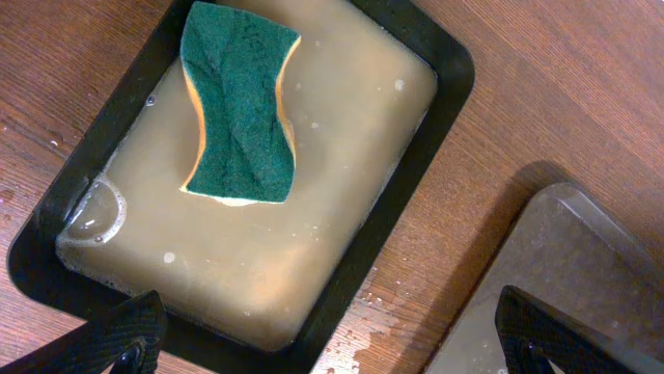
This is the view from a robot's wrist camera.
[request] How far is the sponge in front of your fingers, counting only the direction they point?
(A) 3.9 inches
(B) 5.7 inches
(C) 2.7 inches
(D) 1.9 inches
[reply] B
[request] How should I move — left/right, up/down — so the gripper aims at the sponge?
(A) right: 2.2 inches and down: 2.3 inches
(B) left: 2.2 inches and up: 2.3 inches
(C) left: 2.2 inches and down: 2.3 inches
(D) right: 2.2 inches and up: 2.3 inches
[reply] B
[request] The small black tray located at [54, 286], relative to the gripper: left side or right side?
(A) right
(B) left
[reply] B
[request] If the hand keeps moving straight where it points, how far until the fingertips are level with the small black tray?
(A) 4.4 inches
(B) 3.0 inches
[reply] B
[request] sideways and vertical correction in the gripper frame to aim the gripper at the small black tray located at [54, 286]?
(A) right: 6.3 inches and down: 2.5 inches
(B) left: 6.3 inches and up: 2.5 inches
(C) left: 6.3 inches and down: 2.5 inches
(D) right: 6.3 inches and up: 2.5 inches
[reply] C
